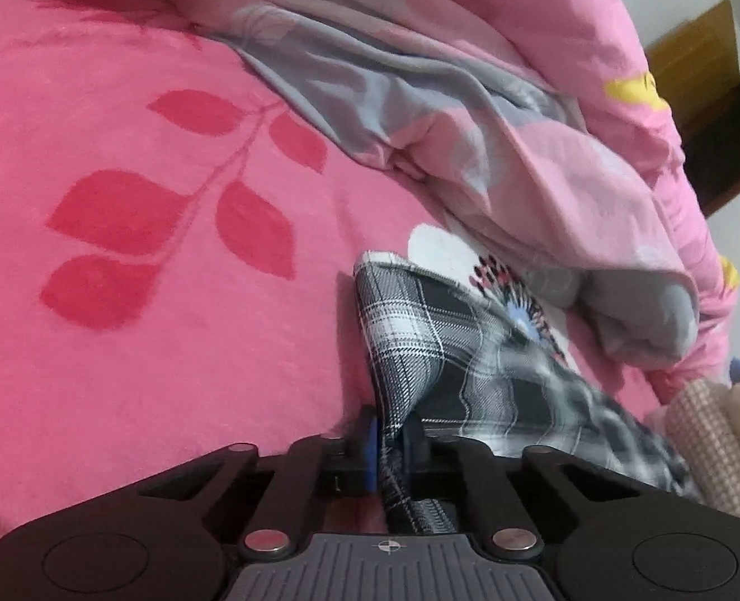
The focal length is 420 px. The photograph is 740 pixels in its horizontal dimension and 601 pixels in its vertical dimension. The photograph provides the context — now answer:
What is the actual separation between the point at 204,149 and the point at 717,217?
2.242m

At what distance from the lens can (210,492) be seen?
71 millimetres

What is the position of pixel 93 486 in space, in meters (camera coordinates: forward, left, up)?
(0.079, 0.069, -0.044)

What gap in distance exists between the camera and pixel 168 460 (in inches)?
3.88

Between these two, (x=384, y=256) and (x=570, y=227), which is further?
(x=570, y=227)

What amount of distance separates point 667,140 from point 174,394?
0.490 meters

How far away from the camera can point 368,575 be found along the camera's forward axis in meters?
0.052

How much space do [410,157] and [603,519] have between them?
286mm

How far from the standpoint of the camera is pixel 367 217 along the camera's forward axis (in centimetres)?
25.3

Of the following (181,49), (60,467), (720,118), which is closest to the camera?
(60,467)

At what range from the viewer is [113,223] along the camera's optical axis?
0.414ft

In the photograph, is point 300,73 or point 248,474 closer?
point 248,474

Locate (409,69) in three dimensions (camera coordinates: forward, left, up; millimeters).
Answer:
(258, -25, 160)

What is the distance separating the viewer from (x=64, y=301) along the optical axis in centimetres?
9.9

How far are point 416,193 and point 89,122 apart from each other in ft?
0.775

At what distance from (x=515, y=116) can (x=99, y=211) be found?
28.2 centimetres

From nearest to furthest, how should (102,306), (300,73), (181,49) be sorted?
(102,306) → (181,49) → (300,73)

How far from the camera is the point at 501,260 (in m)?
0.361

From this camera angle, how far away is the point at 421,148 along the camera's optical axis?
292 mm

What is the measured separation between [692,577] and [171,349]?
0.458ft

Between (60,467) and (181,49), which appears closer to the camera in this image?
(60,467)

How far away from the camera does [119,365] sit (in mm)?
104

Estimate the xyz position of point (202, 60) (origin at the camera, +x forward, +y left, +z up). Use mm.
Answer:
(214, 105, 150)
